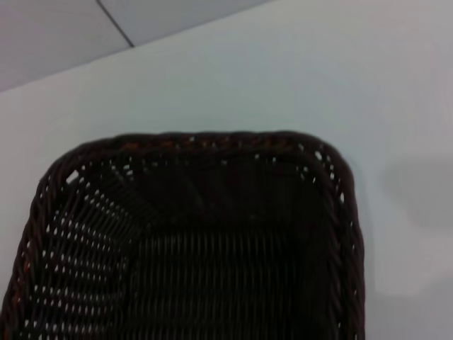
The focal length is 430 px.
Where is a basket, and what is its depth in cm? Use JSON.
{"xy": [191, 234], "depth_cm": 35.8}
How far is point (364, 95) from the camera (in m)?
0.367
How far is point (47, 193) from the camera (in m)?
0.286
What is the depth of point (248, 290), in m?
0.327
